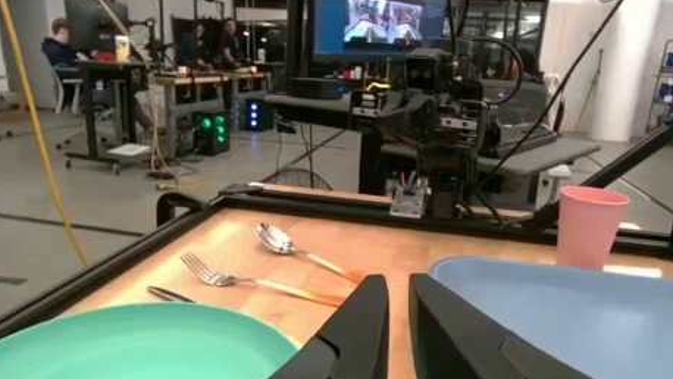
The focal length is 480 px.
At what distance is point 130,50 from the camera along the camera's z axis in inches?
169.78

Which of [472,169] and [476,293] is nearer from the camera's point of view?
[476,293]

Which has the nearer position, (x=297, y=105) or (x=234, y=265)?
(x=234, y=265)

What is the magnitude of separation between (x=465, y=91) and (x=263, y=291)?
1.190ft

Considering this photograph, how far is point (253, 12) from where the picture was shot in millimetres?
5437

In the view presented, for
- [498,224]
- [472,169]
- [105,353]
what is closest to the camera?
[105,353]

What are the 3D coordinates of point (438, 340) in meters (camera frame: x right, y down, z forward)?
(0.017, 0.026, 0.079)

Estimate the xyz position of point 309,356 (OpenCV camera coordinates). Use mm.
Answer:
(-4, 24, 68)

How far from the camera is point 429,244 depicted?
743 millimetres

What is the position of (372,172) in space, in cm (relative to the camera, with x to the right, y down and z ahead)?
(9.9, -4.5, 130.4)

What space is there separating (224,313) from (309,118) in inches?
46.01

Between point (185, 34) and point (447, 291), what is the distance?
5227 millimetres

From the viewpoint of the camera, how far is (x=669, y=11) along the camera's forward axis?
15.493 feet

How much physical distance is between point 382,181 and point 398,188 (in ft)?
1.158

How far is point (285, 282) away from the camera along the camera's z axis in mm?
588

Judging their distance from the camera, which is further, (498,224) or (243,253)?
(498,224)

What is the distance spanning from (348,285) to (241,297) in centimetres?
13.2

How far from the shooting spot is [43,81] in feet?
16.969

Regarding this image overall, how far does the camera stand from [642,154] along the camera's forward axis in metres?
0.705

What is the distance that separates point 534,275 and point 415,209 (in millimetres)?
281

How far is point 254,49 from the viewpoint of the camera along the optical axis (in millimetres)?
5308

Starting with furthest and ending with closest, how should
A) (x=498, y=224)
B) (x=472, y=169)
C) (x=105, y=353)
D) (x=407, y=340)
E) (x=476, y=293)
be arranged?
(x=498, y=224)
(x=472, y=169)
(x=476, y=293)
(x=407, y=340)
(x=105, y=353)

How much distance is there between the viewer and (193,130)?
4.606 metres
